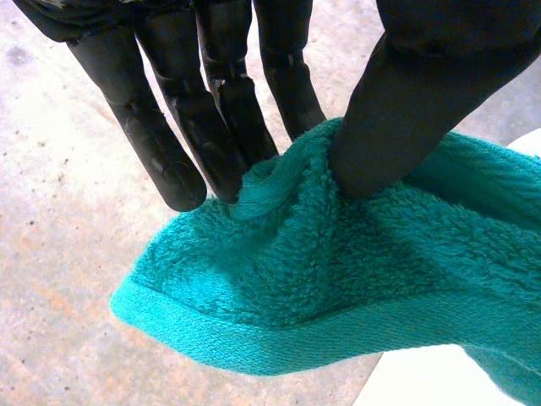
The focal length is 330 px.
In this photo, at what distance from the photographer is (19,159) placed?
0.67m

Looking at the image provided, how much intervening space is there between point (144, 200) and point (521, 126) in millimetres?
1051

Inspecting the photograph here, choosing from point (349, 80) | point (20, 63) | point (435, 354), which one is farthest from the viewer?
point (349, 80)

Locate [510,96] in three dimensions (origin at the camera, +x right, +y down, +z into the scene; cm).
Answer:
(70.9, -32.3, 97.2)

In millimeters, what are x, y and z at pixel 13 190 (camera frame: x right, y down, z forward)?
(-515, -30, 658)

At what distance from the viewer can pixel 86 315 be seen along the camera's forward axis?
635 mm

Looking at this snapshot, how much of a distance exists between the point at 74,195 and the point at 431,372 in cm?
75.4

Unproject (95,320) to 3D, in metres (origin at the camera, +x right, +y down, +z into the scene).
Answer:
(-0.340, 0.223, 0.636)

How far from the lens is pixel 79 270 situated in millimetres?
650

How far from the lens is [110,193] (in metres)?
0.69

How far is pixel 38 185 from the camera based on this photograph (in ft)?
2.19

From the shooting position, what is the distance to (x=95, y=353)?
623mm

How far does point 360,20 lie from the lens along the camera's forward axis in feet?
3.07

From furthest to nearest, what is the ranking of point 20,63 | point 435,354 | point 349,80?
point 349,80
point 20,63
point 435,354

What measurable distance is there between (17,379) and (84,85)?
60.0 centimetres

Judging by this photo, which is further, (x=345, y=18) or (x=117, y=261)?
(x=345, y=18)

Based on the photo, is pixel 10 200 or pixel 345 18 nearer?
pixel 10 200

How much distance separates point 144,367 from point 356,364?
0.43m

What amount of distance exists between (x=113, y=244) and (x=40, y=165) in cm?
22.5

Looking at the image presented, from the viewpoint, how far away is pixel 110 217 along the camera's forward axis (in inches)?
26.86

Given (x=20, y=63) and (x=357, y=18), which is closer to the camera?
(x=20, y=63)

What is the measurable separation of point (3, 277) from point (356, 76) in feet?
3.01

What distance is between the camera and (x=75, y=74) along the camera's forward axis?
2.426ft
